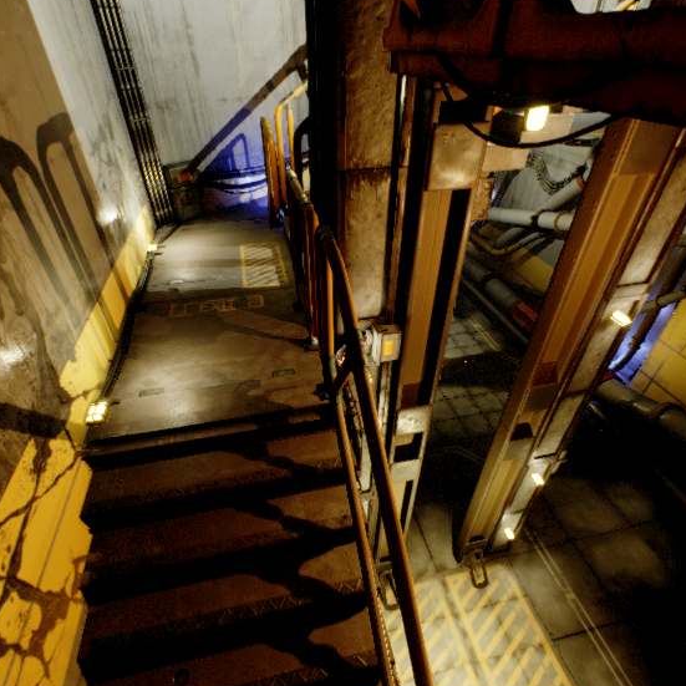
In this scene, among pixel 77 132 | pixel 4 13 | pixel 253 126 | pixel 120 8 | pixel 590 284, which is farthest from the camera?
pixel 253 126

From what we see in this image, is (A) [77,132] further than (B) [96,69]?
No

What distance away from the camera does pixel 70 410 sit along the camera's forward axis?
2768 millimetres

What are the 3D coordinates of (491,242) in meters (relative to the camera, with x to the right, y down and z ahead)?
(6.01, -4.07, 16.57)

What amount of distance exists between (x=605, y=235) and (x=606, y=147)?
3.02ft

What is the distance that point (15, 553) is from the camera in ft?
6.52

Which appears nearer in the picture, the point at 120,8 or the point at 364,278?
the point at 364,278

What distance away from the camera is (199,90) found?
19.7ft

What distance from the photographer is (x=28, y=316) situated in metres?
2.45

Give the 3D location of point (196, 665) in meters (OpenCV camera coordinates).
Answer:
(-0.98, 2.14, 2.53)

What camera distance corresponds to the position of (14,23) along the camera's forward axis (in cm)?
287

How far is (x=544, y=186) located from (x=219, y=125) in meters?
11.9

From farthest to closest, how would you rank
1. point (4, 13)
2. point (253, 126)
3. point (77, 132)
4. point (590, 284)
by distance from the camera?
point (253, 126) > point (590, 284) > point (77, 132) > point (4, 13)

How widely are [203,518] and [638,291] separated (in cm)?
500

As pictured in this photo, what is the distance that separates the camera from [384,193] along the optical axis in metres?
3.29

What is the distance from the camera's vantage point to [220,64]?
609cm

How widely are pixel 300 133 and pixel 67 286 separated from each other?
2347 millimetres

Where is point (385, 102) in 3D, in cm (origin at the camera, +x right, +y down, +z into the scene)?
(30, -170, 292)

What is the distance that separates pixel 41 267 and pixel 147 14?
4.41 metres

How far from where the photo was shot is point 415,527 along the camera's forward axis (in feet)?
28.0

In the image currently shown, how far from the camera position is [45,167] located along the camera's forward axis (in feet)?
9.79

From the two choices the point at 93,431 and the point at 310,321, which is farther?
the point at 310,321

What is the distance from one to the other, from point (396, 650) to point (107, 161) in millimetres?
8457
